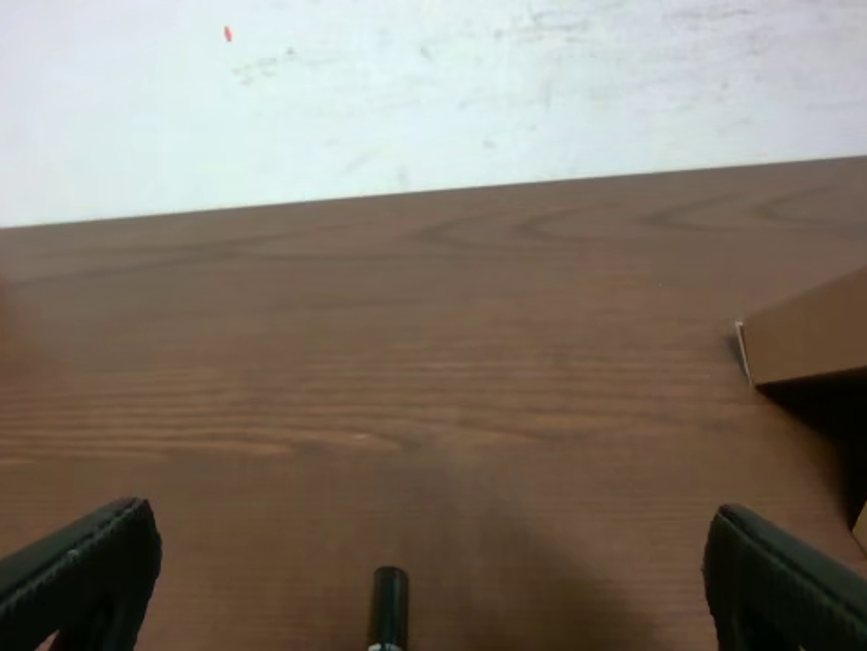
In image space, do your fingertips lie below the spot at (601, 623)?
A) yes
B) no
B
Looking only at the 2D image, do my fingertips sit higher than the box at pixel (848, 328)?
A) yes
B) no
B
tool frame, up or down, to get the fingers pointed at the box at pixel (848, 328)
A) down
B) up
A
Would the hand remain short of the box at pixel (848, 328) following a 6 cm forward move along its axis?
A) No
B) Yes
B
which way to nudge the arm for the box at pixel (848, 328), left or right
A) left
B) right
B
